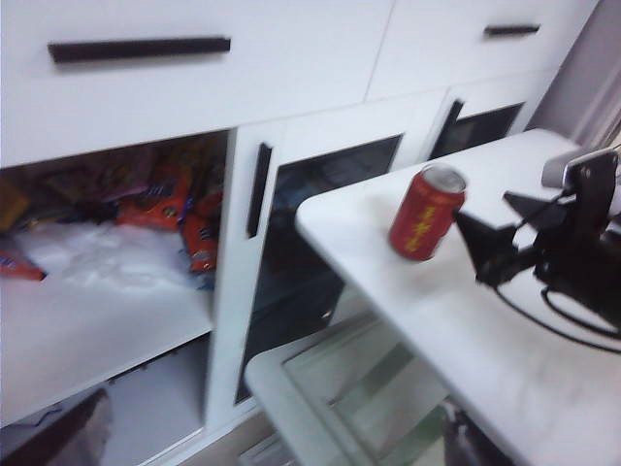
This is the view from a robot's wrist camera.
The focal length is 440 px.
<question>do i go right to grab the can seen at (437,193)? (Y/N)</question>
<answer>Y</answer>
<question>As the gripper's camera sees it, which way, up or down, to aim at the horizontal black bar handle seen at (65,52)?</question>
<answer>up</answer>
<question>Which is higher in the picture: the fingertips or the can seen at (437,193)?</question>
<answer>the can seen at (437,193)</answer>
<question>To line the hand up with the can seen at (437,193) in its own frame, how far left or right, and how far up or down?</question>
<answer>right: 13.6 centimetres, down: 11.7 centimetres</answer>
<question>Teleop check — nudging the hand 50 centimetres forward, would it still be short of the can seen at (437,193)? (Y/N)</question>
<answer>N</answer>
